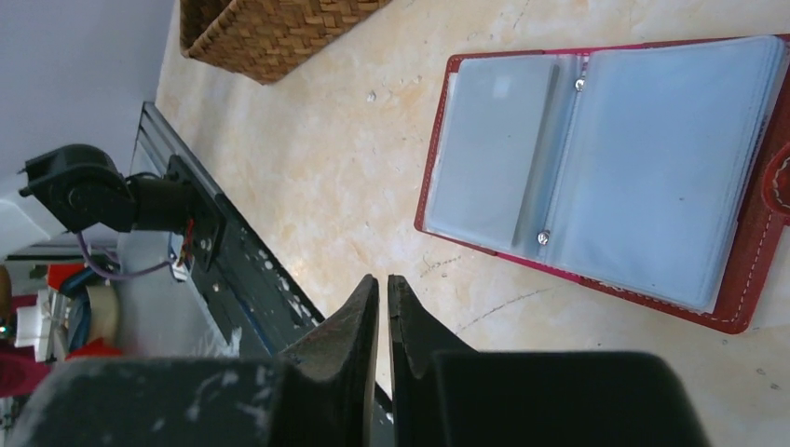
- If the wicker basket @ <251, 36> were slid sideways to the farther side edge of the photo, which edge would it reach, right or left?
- right
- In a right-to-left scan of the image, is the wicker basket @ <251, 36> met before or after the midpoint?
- after
